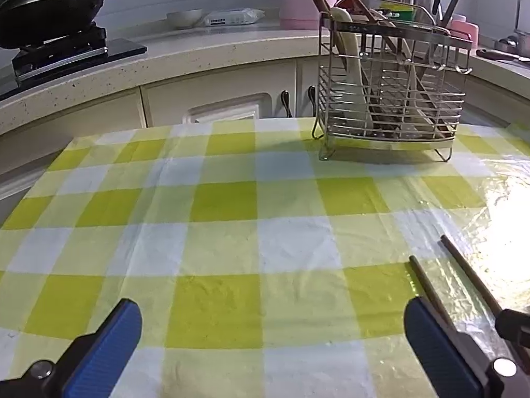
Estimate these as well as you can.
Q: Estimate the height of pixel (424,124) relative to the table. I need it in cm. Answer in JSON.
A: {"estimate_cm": 4.9}
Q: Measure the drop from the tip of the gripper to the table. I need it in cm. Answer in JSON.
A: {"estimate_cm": 5.6}
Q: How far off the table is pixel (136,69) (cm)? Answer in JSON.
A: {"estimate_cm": 8.3}
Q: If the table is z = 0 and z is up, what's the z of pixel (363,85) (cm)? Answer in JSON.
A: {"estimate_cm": 8.6}
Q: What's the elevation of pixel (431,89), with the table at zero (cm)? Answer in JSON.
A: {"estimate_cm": 8.7}
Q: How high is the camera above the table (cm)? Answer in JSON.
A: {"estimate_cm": 16.4}
